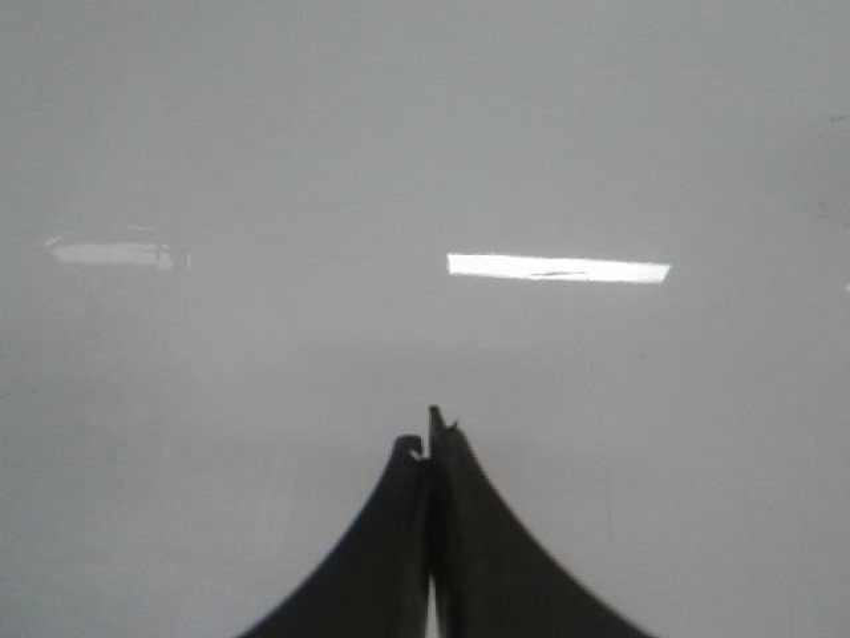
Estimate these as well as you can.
- The board seen at column 399, row 132, relative to the gripper: left side or right side?
= left
- tcp to the board seen at column 399, row 132 along the approach axis, how far
Give it in inches. No need to be exact.
= 13
- Where does the board seen at column 399, row 132 lie vertically with respect to the gripper's line of approach, according to the wrist camera? Give it in inches. No need to be exact. Positive means down.
= -1
